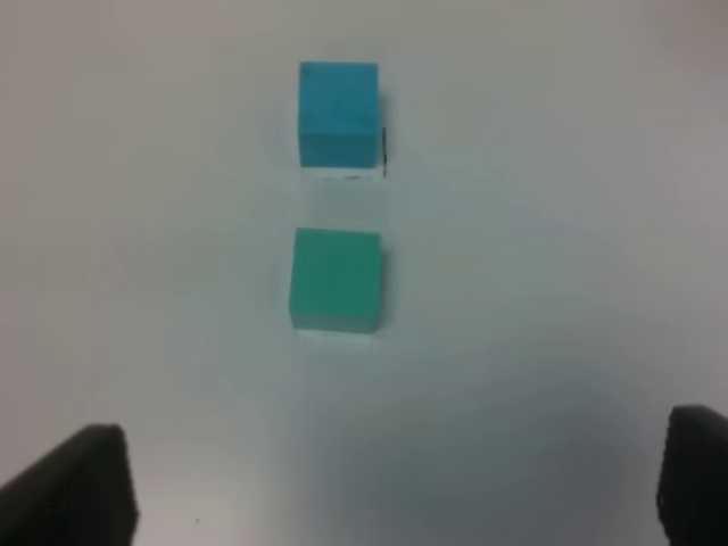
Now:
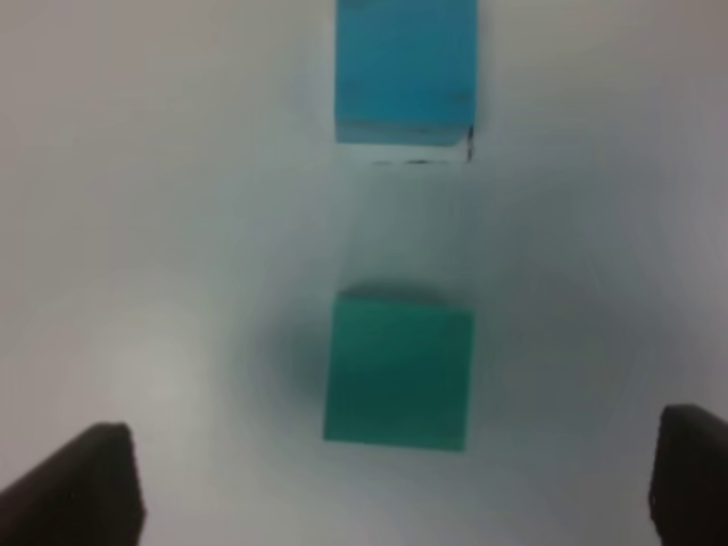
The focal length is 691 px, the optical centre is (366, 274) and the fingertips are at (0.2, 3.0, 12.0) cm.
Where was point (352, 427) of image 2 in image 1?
[304, 300]
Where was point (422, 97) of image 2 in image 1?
[348, 121]
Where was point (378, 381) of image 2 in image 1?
[321, 273]
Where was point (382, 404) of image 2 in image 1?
[323, 286]
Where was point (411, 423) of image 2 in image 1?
[341, 298]
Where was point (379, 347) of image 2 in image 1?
[322, 253]
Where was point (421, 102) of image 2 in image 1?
[348, 124]
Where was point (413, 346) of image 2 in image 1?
[343, 252]
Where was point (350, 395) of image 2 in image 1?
[303, 281]
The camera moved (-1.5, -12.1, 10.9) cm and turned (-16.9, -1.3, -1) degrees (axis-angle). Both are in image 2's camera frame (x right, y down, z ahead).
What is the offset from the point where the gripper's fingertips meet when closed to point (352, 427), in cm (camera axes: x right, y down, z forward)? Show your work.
Same point in image 1: (304, 300)
Lens distortion: small
Without the rotation = (304, 300) rotated by (16.9, 1.3, 1) degrees = (319, 91)
Parallax in y = 91 - 427 = -336 px
Pixels from centre = 91 - 274 = -183 px
Depth = (focal length * move down - pixels from centre * move ahead) / parallax = (691 * (-12.1) - (-183) * 10.9) / (-336) = (-8361.1 - (-1994.7)) / (-336) = -6366.4 / (-336) = 18.9 cm
Right of the camera = (x - centre x) * depth / focal length = (352 - 366) * 18.9 / 691 = -0.4 cm
Down from the camera = (y - centre y) * depth / focal length = (427 - 274) * 18.9 / 691 = 4.2 cm
From the fingertips = (right, down, depth) - fingertips = (-0.4, 4.2, 18.9) - (0.2, 3.0, 12.0) = (-0.6, 1.2, 6.9) cm
Between the fingers? no
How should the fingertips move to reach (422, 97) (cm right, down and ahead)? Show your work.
Same point in image 1: (348, 121)
Lens distortion: small
Without the rotation = (348, 121) rotated by (16.9, 1.3, 1) degrees = (368, -115)
Parallax in y = -115 - 97 = -212 px
Pixels from centre = -115 - 274 = -389 px
Depth = (focal length * move down - pixels from centre * move ahead) / parallax = (691 * (-12.1) - (-389) * 10.9) / (-212) = (-8361.1 - (-4240.1)) / (-212) = -4121 / (-212) = 19.4 cm
Right of the camera = (x - centre x) * depth / focal length = (422 - 366) * 19.4 / 691 = 1.6 cm
Down from the camera = (y - centre y) * depth / focal length = (97 - 274) * 19.4 / 691 = -5.0 cm
From the fingertips = (right, down, depth) - fingertips = (1.6, -5.0, 19.4) - (0.2, 3.0, 12.0) = (1.4, -8.0, 7.4) cm
Between the fingers? no
